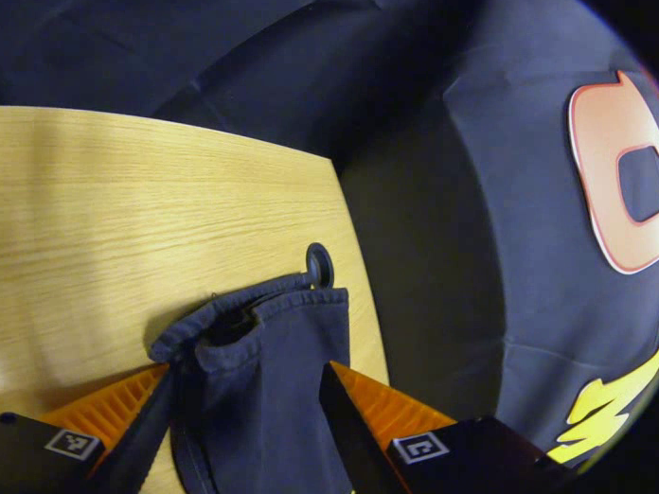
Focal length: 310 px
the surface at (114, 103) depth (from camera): 350 millimetres.
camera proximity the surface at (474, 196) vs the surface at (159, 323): The surface at (159, 323).
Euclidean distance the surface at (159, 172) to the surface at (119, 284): 82 millimetres.
